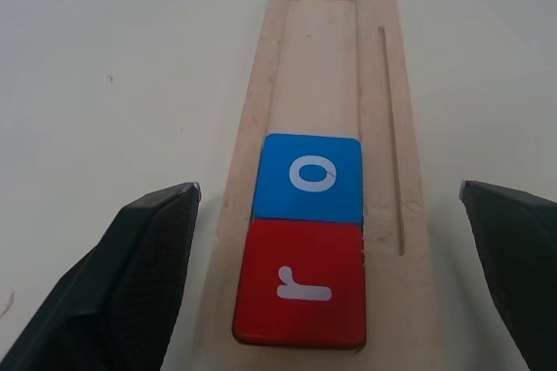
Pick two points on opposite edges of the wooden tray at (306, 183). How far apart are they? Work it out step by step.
Actual span ~ 6.0 cm
Edges: (227, 179), (422, 189)
Span in the image = sqrt((422 - 227)**2 + (189 - 179)**2) = 195 px
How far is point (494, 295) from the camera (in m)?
0.09
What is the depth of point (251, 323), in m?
0.09
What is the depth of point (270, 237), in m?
0.10
